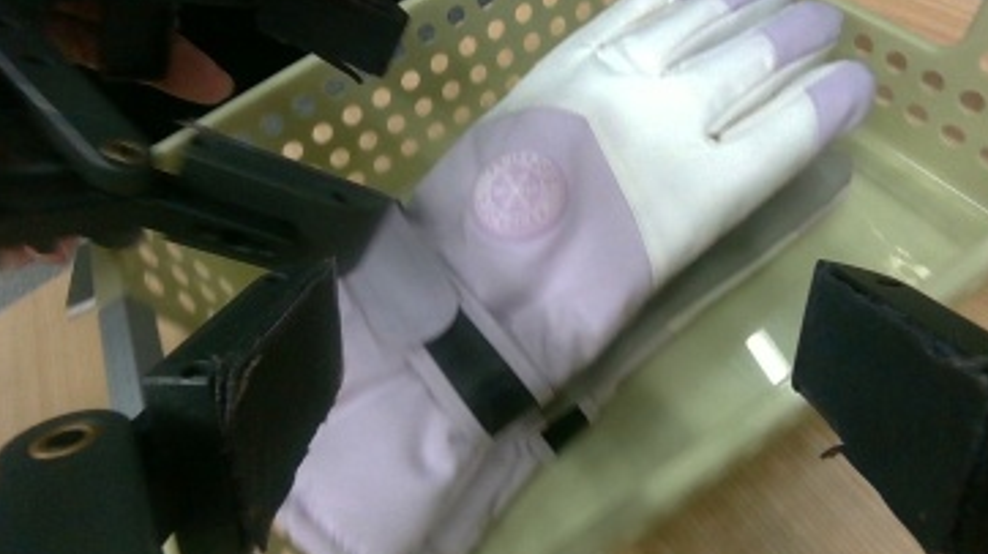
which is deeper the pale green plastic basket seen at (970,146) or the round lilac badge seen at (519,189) That would be the pale green plastic basket.
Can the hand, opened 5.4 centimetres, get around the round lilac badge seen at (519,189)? yes
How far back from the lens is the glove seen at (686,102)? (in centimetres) Roughly 18.5 centimetres from the viewpoint.
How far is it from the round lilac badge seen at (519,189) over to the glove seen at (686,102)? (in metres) approx 0.059 metres
